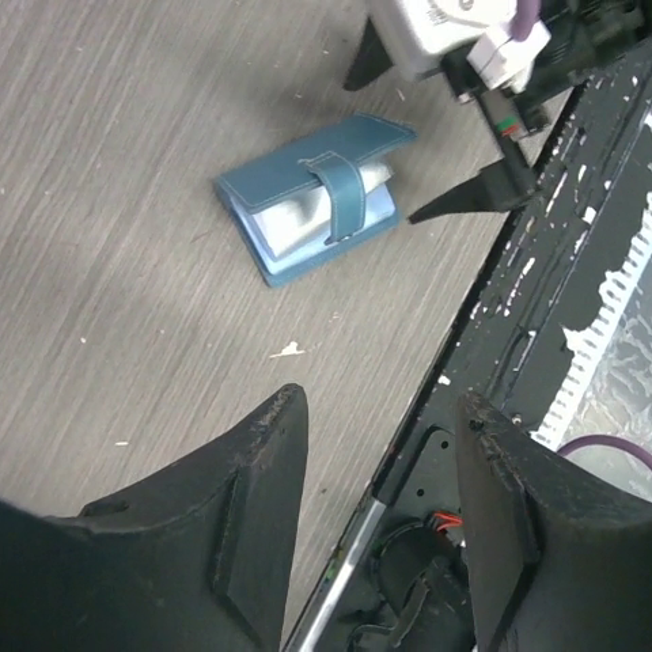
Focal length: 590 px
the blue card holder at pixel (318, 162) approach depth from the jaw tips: 20 centimeters
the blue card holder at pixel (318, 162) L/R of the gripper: left
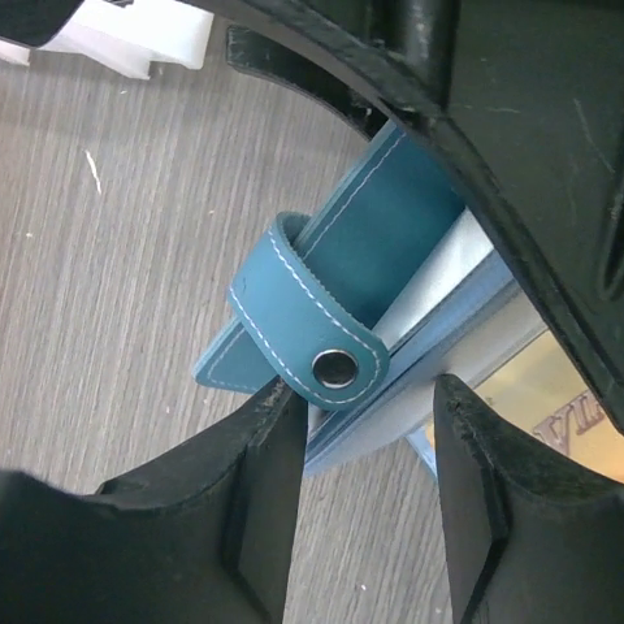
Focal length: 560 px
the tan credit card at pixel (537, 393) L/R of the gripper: right
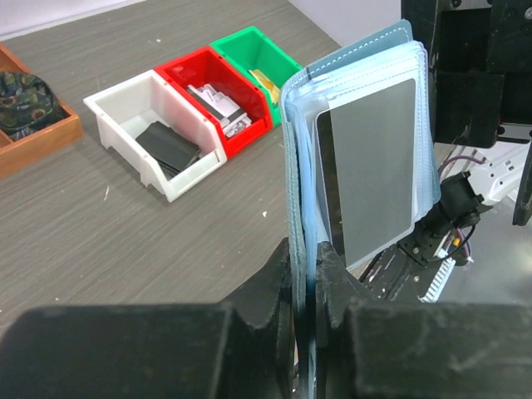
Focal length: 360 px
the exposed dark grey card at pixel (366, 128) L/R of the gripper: right
